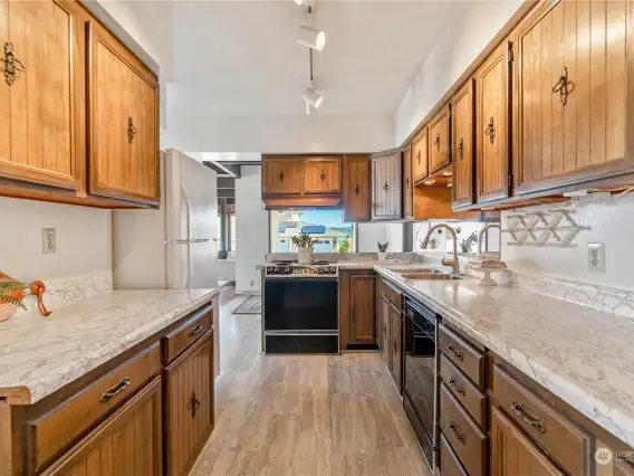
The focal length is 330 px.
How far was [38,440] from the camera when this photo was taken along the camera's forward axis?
824 millimetres

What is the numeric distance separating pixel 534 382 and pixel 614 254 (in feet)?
2.75

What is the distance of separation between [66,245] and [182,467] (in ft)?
4.27

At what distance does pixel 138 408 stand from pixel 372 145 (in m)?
3.83

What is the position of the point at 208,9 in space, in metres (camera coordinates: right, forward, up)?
(-0.76, 2.34, 1.60)

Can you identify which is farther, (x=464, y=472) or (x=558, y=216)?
(x=558, y=216)

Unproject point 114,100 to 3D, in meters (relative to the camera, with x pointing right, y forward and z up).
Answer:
(-1.02, 1.68, 0.69)

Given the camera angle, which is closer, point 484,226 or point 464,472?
point 464,472

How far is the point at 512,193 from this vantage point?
1577 mm

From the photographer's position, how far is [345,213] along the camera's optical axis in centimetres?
418

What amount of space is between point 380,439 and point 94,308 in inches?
72.3

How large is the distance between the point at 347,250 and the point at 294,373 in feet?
7.36

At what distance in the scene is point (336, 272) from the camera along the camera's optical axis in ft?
11.9

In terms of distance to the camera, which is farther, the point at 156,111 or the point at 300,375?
the point at 300,375

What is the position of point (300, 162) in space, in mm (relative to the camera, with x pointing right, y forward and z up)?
(-204, 4217, 957)

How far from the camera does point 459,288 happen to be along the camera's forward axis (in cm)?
199

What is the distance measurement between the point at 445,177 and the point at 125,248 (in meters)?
2.46

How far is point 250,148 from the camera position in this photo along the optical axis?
14.1 ft

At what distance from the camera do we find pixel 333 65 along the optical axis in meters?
3.11

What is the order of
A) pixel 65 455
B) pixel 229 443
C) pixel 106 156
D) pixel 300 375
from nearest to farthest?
pixel 65 455 < pixel 106 156 < pixel 229 443 < pixel 300 375

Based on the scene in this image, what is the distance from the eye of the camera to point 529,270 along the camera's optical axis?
1.92 metres

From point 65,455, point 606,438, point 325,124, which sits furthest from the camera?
point 325,124

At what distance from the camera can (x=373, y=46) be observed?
2.80 meters
